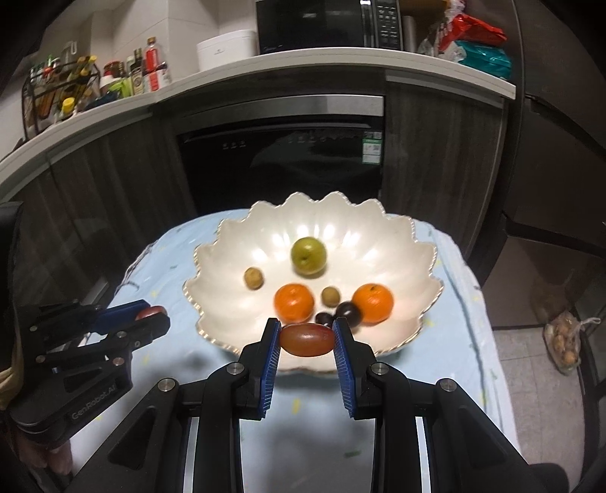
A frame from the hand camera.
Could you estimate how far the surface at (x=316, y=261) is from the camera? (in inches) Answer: 11.4
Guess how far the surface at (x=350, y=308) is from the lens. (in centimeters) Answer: 22.3
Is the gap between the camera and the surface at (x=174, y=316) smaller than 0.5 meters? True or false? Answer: true
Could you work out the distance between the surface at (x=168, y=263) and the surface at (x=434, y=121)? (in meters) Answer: 0.639
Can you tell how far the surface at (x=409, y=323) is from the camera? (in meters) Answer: 0.199
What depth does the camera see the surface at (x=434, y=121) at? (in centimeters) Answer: 41.6
